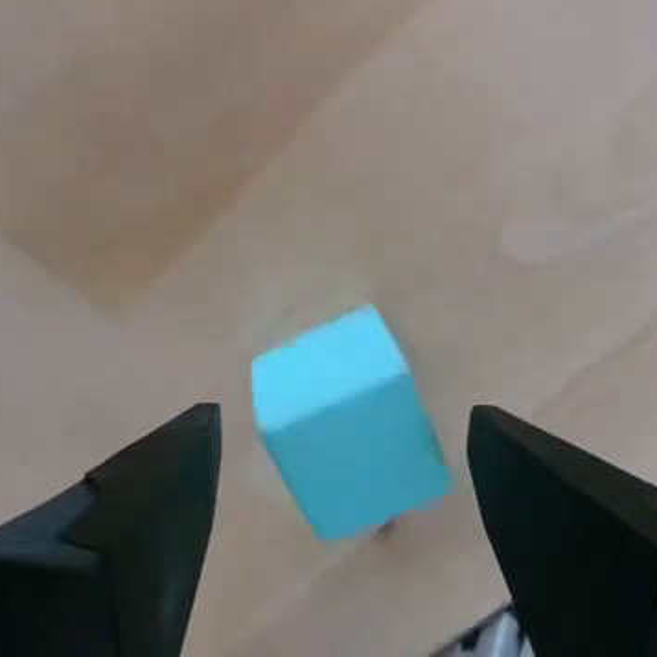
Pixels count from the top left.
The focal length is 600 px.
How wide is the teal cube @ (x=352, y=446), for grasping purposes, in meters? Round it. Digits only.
0.03
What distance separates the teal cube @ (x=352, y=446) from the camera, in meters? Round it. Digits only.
0.11
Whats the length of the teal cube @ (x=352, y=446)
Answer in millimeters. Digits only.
43
